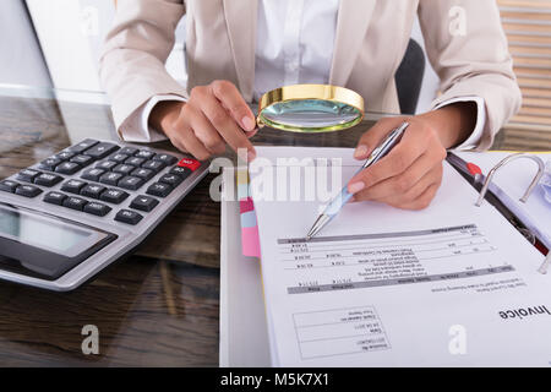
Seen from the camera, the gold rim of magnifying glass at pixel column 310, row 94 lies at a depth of 31 centimetres.
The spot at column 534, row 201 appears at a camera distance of 35 centimetres.
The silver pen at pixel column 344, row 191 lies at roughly 32 centimetres from the camera.
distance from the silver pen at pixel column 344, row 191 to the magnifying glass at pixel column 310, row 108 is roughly 8 centimetres
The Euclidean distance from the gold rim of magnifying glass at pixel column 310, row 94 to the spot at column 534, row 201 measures 23 centimetres.
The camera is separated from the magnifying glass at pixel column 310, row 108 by 34 centimetres.
